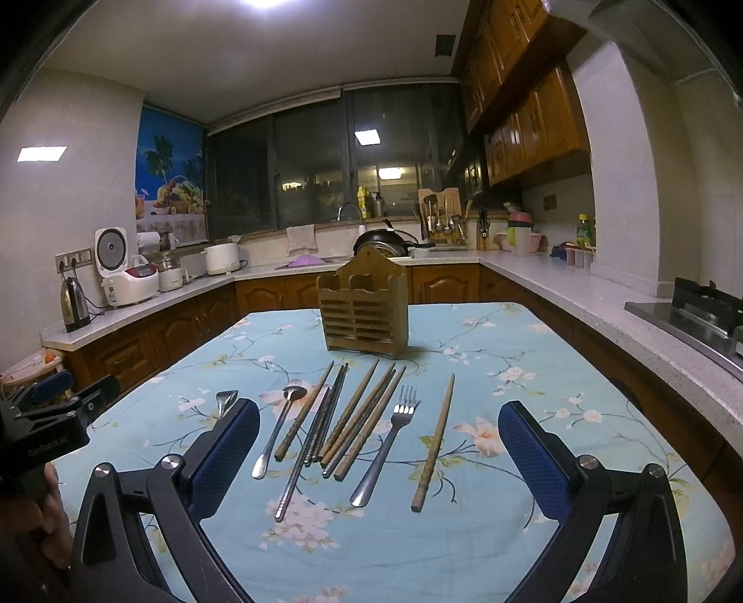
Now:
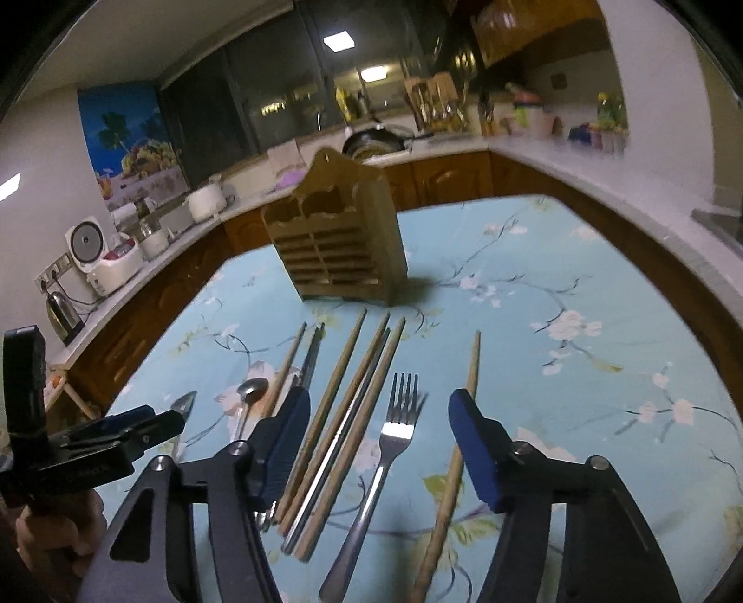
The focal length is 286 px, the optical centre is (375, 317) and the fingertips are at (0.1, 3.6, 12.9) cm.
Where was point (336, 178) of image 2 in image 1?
[373, 267]
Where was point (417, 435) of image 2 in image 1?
[414, 418]
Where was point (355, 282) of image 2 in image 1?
[374, 339]
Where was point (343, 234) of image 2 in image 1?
[375, 305]
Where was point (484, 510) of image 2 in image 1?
[456, 451]
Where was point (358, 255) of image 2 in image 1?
[381, 321]
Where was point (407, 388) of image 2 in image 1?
[409, 395]
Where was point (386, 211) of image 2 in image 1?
[403, 298]
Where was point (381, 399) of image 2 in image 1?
[391, 402]
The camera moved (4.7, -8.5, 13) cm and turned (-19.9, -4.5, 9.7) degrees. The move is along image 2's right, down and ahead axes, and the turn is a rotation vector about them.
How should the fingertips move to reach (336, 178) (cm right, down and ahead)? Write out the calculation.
In image 1: (373, 267)
Lens distortion: too large to triangulate
Depth ~ 29.3 cm
Right of the camera ~ -4.3 cm
Down from the camera ~ -15.7 cm
From the fingertips = (right, down, depth) - fingertips = (-4.3, -15.7, 29.3) - (0.1, 3.6, 12.9) = (-4.4, -19.3, 16.4) cm
Is that point where the fingertips would close? no
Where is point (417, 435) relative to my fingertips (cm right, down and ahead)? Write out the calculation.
In image 1: (414, 418)
Lens distortion: small
With the camera's turn undone = (414, 418) rotated by (19.9, 4.5, -9.7) degrees = (442, 306)
Shift in y = 306 - 435 = -129 px
Pixels from centre = 306 - 317 = -11 px
Depth = (focal length * move down - pixels from centre * move ahead) / shift = (286 * (-8.5) - (-11) * 13) / (-129) = (-2431 - (-143)) / (-129) = -2288 / (-129) = 17.7 cm
Right of the camera ~ 2.8 cm
Down from the camera ~ 7.8 cm
From the fingertips = (right, down, depth) - fingertips = (2.8, 7.8, 17.7) - (0.1, 3.6, 12.9) = (2.7, 4.2, 4.8) cm
Is that point where the fingertips would close? no
